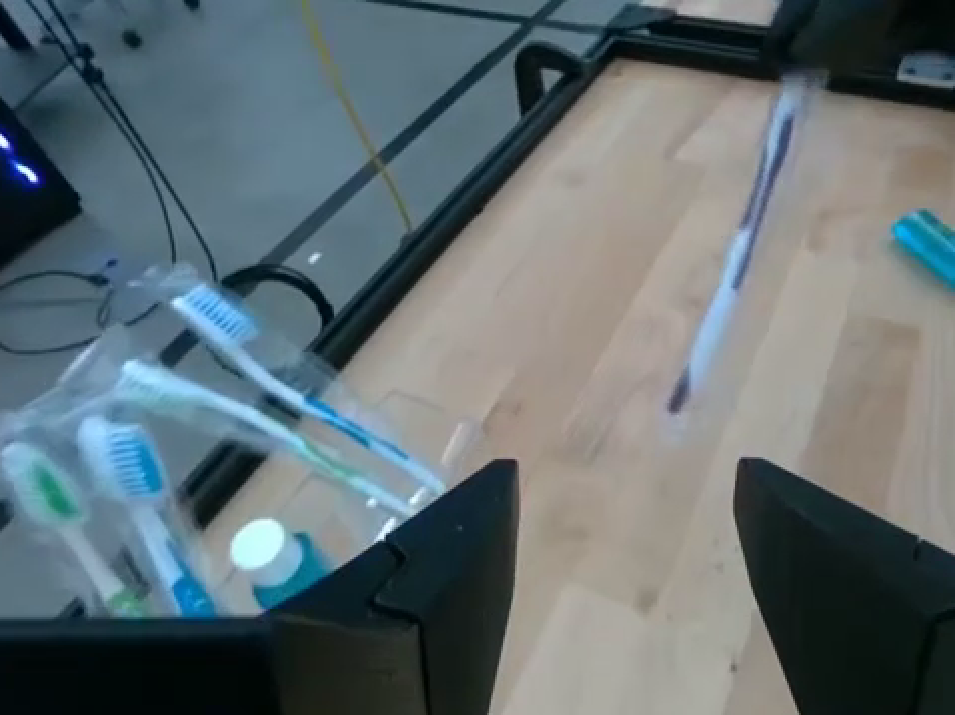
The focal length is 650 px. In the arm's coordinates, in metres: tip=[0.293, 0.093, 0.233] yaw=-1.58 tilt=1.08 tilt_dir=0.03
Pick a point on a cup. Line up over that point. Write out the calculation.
Cup: pixel (219, 509)
Going straight down, the gripper lands: below the image
Gap right in the image ~ -0.230 m
Gap up in the image ~ 0.132 m
Image right, in the arm's axes = (cos(yaw), sin(yaw)) = (cos(-1.58), sin(-1.58)) = (-0.009, -1.000)
Image up, in the arm's axes = (-sin(yaw), cos(yaw)) = (1.000, -0.009)
Move = gap right * image right + gap up * image up = -0.230 * (-0.009, -1.000) + 0.132 * (1.000, -0.009) = (0.134, 0.229) m
Target = tip + move = (0.293, 0.093) + (0.134, 0.229) = (0.427, 0.322) m
Length of the move = sqrt(0.134**2 + 0.229**2) = 0.265 m
Lined up to begin with (within 0.02 m)? 0.265 >= 0.02, so no
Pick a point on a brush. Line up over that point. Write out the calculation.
Brush: pixel (737, 253)
Going straight down, the gripper lands: below the image
Gap right in the image ~ 0.100 m
Gap up in the image ~ 0.313 m
Image right, in the arm's axes = (cos(yaw), sin(yaw)) = (cos(-1.58), sin(-1.58)) = (-0.009, -1.000)
Image up, in the arm's axes = (-sin(yaw), cos(yaw)) = (1.000, -0.009)
Move = gap right * image right + gap up * image up = 0.100 * (-0.009, -1.000) + 0.313 * (1.000, -0.009) = (0.312, -0.103) m
Target = tip + move = (0.293, 0.093) + (0.312, -0.103) = (0.605, -0.010) m
Length of the move = sqrt(0.312**2 + (-0.103)**2) = 0.329 m
Lined up to begin with (within 0.02 m)? 0.329 >= 0.02, so no
